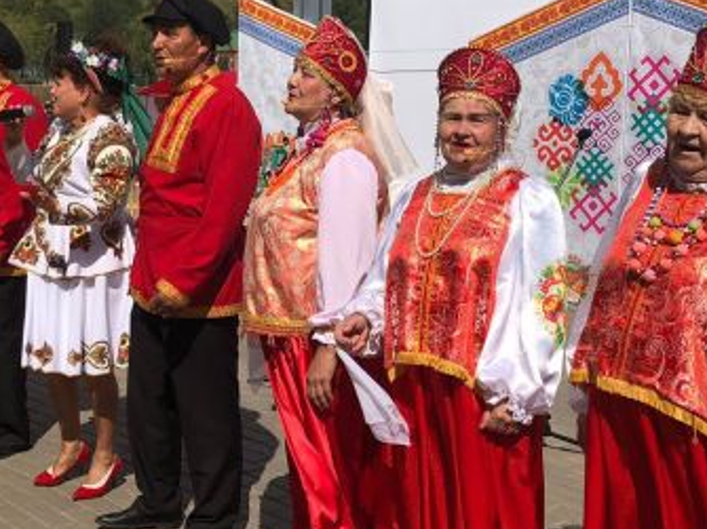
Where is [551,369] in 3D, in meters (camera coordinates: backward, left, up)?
(-3.06, -0.52, -0.28)

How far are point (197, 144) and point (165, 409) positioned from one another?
41.9 inches

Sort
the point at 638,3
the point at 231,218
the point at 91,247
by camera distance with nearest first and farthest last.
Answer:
the point at 231,218 < the point at 91,247 < the point at 638,3

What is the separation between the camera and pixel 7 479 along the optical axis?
531 cm

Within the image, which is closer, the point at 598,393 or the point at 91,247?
the point at 598,393

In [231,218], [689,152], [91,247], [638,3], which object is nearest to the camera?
[689,152]

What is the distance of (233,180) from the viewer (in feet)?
13.5

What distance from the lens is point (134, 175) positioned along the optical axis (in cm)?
486

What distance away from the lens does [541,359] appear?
9.95 ft

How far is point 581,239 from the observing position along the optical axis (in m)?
9.06

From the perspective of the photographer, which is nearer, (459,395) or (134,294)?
(459,395)

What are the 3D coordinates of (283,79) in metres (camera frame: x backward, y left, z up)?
(-9.14, 0.55, 1.48)

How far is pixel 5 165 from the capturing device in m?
5.24

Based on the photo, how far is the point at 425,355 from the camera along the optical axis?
10.5 feet

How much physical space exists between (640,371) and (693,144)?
557 millimetres

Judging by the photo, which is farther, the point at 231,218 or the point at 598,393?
the point at 231,218

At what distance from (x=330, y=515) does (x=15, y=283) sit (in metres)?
2.32

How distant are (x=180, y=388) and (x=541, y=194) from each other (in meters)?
1.78

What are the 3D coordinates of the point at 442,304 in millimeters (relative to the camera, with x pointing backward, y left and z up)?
(-3182, -243, -110)

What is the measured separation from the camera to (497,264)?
10.2 ft

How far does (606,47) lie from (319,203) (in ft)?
18.5

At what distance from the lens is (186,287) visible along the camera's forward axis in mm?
4058

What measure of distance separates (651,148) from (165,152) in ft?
17.1
